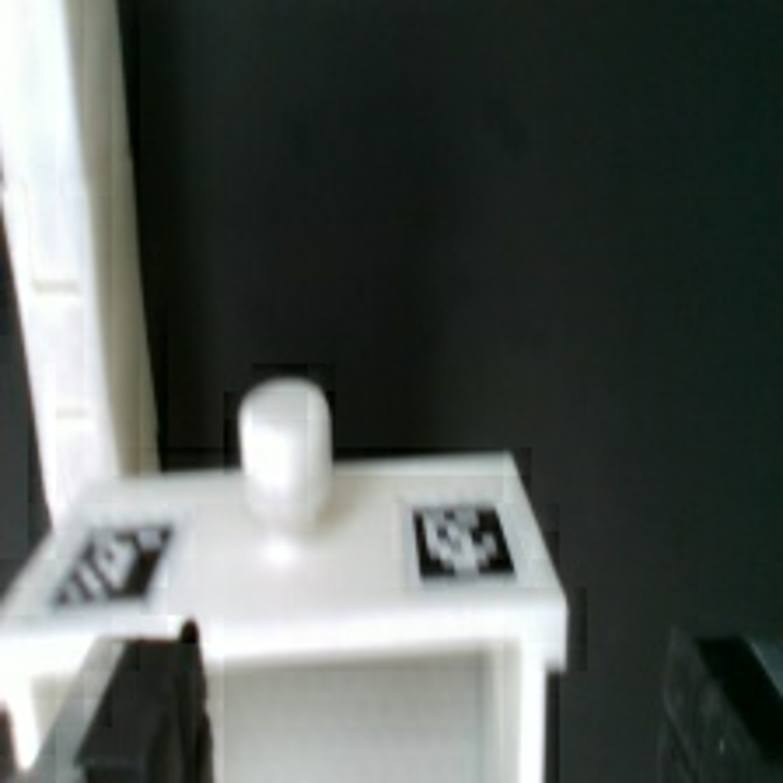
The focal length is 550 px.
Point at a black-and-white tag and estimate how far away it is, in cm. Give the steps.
Location: (463, 543)
Edges: (412, 547), (503, 540)
Size in pixels = √((503 − 412)² + (547 − 540)²) = 91 px
Physical size ≈ 2.0 cm
Distance = focal length × physical size / size in pixels = 550 × 2.0 / 91 = 12.1 cm
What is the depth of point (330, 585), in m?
0.111
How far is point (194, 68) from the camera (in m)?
0.164
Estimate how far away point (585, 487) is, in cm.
19.9
